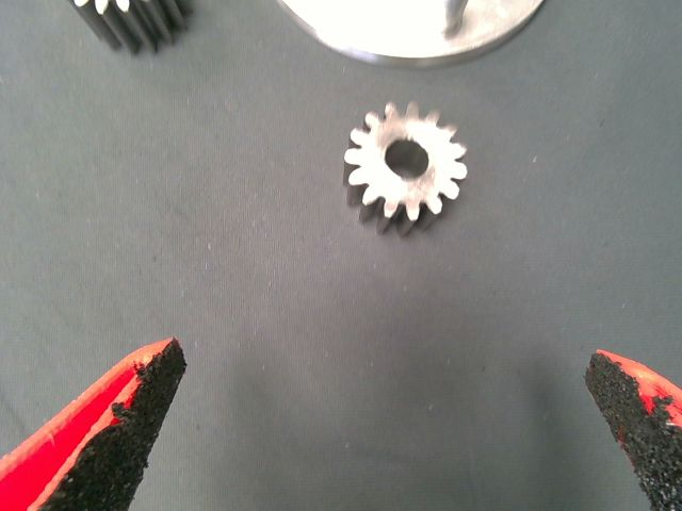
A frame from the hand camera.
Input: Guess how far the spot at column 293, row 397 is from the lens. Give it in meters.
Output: About 0.146 m.
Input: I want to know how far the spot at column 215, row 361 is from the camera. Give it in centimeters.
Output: Close to 14.7 cm.
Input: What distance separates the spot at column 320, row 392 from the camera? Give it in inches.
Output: Its depth is about 5.8 in.
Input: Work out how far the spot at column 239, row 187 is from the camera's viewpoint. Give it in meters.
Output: Around 0.159 m.
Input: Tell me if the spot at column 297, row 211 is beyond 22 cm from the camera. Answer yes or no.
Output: no
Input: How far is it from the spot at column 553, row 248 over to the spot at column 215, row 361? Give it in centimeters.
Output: Just about 13.3 cm.
